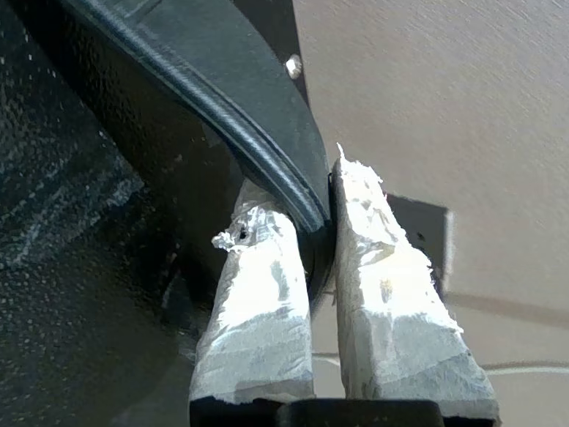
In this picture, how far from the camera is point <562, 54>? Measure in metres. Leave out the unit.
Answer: 0.263
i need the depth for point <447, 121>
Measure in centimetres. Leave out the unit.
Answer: 32.7
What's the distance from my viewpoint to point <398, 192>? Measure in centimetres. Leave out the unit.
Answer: 39.4
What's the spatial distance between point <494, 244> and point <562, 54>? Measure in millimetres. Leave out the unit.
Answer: 168
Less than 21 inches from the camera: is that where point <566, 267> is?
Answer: Yes
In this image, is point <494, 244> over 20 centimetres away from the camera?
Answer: Yes
